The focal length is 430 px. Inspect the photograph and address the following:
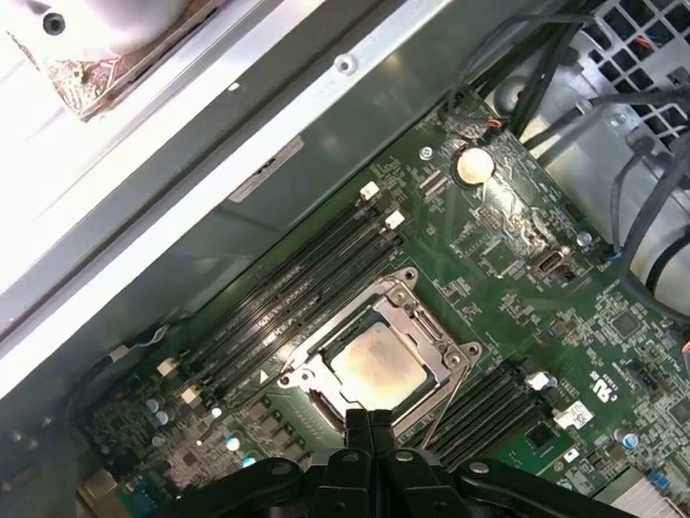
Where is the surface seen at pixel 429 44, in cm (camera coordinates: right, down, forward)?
(3.1, -7.7, 15.0)

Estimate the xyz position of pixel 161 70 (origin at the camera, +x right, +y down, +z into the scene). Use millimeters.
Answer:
(-117, -125, 274)

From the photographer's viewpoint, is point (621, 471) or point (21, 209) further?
point (21, 209)

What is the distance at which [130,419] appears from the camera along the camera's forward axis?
9.95 inches

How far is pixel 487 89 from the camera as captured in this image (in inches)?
9.98

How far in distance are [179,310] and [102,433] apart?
0.324ft

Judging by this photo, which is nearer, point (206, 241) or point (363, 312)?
point (206, 241)

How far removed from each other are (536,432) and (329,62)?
21.6 cm

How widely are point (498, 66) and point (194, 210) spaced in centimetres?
22.6

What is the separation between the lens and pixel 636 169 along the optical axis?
25.0 cm

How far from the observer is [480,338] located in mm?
242

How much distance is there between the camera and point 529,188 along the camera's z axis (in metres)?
0.240

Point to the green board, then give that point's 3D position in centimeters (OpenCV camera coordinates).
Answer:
(507, 248), at (9.3, -0.9, 24.1)

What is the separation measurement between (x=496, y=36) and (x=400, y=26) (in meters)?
0.130

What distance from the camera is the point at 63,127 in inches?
10.95

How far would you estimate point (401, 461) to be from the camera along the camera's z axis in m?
0.109

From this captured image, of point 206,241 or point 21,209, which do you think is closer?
point 206,241

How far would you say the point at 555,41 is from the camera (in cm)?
24.2
